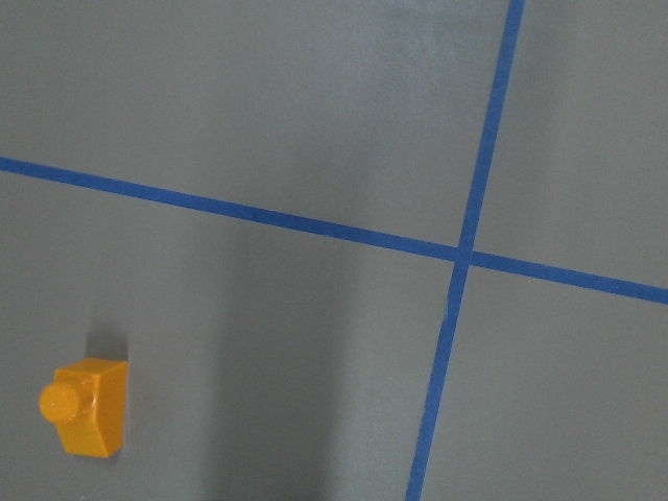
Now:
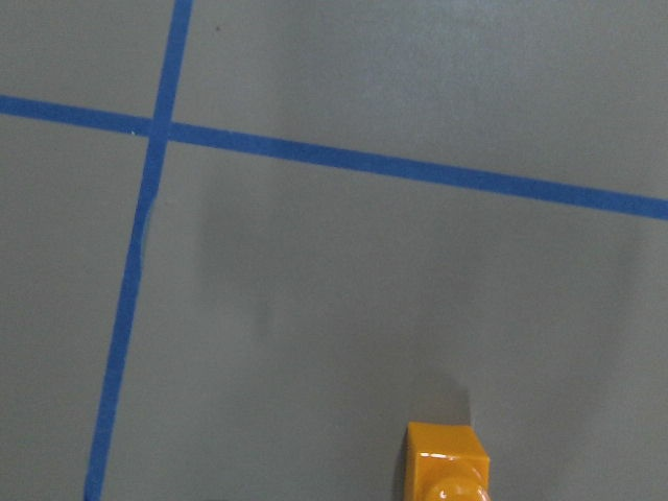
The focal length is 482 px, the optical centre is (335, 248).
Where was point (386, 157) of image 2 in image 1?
[78, 174]
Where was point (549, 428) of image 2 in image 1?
[179, 365]
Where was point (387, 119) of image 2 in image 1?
[80, 149]
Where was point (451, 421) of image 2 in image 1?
[115, 358]
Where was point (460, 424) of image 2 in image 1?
[116, 359]
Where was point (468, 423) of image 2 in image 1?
[125, 359]
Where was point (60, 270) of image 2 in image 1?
out of view
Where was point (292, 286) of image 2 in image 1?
[15, 262]
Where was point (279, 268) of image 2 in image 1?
[6, 249]
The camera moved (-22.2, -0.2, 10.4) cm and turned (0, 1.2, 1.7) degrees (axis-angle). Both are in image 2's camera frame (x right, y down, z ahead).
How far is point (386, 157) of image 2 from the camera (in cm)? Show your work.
In image 1: (78, 174)
Lens distortion: small
Without the rotation = (78, 174) rotated by (0, -1.2, -1.7) degrees = (63, 181)
Parallax in x = 63 - 386 = -323 px
Pixels from centre = 63 - 335 = -272 px
Depth = (focal length * move right - pixels from centre * move ahead) / parallax = (482 * (-22.2) - (-272) * 10.4) / (-323) = (-10700.4 - (-2828.8)) / (-323) = -7871.6 / (-323) = 24.4 cm
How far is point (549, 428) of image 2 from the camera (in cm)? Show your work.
In image 1: (179, 365)
Lens distortion: small
Without the rotation = (179, 365) rotated by (0, -1.2, -1.7) degrees = (171, 371)
Parallax in x = 171 - 549 = -378 px
Pixels from centre = 171 - 335 = -164 px
Depth = (focal length * move right - pixels from centre * move ahead) / parallax = (482 * (-22.2) - (-164) * 10.4) / (-378) = (-10700.4 - (-1705.6)) / (-378) = -8994.8 / (-378) = 23.8 cm
